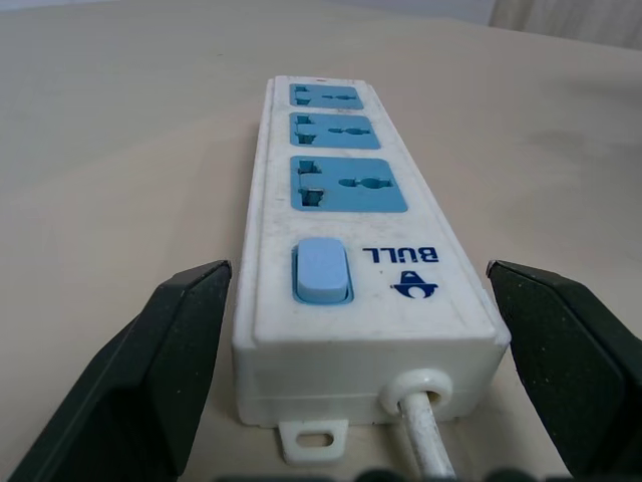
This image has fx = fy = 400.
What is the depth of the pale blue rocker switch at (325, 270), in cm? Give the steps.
Physical size: about 1.2 cm
Opposite edges: (293, 272), (349, 270)
Size in pixels = sqrt((349 - 293)^2 + (272 - 270)^2) = 56 px
Distance from the camera = focal length * physical size / size in pixels = 400 * 1.2 / 56 = 8.6 cm
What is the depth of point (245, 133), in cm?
21.6
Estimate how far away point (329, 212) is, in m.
0.108
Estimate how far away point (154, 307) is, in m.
0.072
